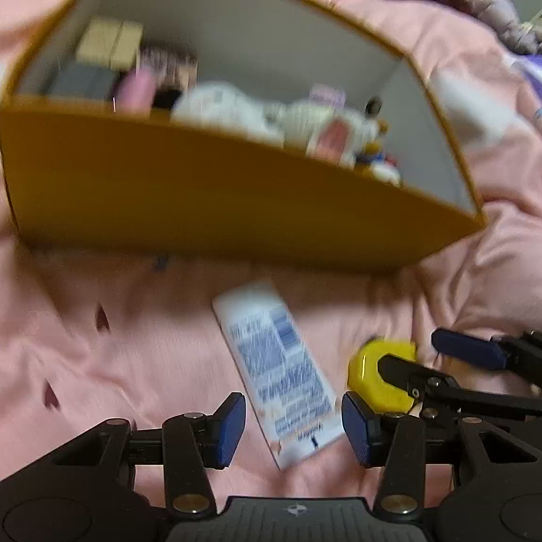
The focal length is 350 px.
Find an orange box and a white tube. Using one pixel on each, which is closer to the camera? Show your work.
Orange box: pixel (219, 199), depth ≈ 16.4 cm
White tube: pixel (280, 374), depth ≈ 21.4 cm
Depths: 16.4 < 21.4
Closer: orange box
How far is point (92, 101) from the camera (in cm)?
12.9
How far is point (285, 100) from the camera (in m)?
0.315
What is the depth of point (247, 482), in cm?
19.7
